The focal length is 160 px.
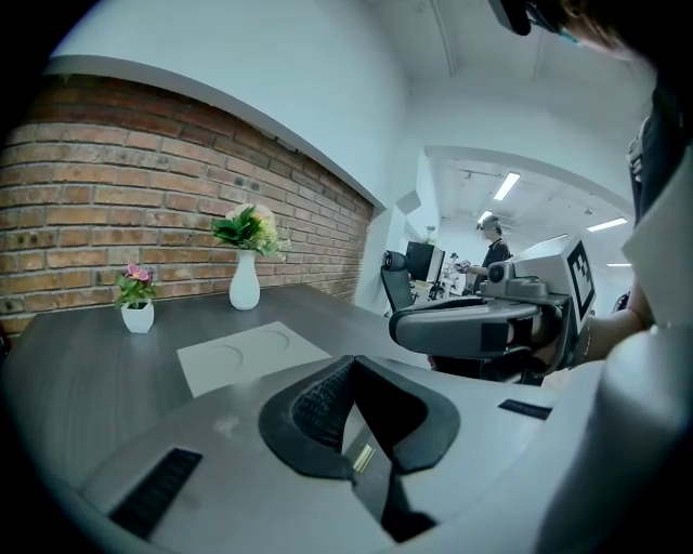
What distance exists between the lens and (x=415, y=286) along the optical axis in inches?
69.93

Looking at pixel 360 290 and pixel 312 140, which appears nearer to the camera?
pixel 312 140

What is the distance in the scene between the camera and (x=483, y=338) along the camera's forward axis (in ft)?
0.24

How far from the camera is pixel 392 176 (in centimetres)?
131.7

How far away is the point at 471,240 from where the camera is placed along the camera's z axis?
4199 mm

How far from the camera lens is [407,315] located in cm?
9.4

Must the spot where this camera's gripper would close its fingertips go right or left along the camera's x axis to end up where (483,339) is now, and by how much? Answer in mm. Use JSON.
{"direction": "right", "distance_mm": 67}

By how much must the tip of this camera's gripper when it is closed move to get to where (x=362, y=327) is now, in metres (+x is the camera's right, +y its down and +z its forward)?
(0.039, 0.131, 0.465)

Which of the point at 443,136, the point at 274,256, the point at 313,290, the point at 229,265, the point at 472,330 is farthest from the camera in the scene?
the point at 443,136

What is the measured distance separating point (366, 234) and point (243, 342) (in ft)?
4.46

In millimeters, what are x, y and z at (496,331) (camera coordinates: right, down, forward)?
(82, 31, 70)

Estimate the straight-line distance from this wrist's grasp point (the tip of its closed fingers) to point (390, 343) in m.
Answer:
0.44

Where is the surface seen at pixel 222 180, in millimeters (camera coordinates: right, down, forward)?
(-454, -347, 446)

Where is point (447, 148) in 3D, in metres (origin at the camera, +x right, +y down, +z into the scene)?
(0.925, -1.207, 1.159)

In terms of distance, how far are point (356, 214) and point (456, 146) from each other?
115.5 cm

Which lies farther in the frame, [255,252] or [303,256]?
[303,256]

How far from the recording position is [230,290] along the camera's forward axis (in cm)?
47.2

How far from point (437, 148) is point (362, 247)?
123.3 cm

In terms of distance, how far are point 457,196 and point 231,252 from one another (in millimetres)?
4926

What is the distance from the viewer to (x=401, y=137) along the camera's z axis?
1.27 meters

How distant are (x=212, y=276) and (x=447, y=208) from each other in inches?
221.96

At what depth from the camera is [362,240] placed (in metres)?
1.43

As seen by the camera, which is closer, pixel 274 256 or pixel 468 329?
pixel 468 329

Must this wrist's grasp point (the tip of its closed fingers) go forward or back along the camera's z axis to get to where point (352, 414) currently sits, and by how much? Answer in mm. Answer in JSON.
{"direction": "forward", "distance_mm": 117}

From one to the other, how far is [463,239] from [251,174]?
17.942 feet

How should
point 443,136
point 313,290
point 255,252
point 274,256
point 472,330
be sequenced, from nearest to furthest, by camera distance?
point 472,330 < point 255,252 < point 274,256 < point 313,290 < point 443,136

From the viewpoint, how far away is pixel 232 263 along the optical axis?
1.878 ft
